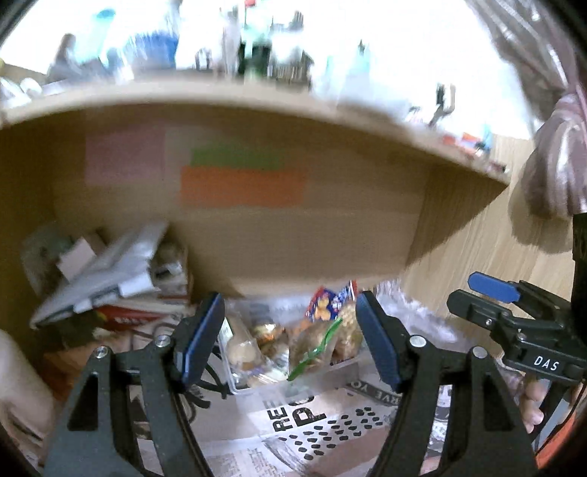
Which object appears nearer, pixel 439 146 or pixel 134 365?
pixel 134 365

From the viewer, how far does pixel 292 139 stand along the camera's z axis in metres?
0.350

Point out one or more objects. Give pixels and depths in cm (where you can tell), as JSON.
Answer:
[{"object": "clear plastic bin", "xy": [342, 368]}, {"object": "red-and-blue packet", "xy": [329, 304], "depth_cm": 36.0}, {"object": "green seal", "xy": [330, 334], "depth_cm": 21.4}]

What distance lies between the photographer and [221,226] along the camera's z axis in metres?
0.370

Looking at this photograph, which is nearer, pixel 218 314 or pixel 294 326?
pixel 218 314

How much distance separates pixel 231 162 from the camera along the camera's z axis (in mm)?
334

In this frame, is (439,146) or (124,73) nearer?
(124,73)

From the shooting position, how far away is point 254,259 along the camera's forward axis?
1.360ft

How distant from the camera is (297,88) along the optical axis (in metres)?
0.128

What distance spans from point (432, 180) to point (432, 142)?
34.7 centimetres

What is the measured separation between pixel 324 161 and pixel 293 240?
154mm

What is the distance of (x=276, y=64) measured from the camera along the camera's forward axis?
21.0 cm

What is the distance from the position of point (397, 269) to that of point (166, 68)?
1.997 feet

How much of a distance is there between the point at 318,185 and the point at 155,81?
32.7cm

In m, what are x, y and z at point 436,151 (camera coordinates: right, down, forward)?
(0.144, -0.087, 0.190)

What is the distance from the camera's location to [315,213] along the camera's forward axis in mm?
419

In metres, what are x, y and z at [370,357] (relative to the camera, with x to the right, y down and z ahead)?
(0.106, 0.163, 0.274)

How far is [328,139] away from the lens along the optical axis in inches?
14.56
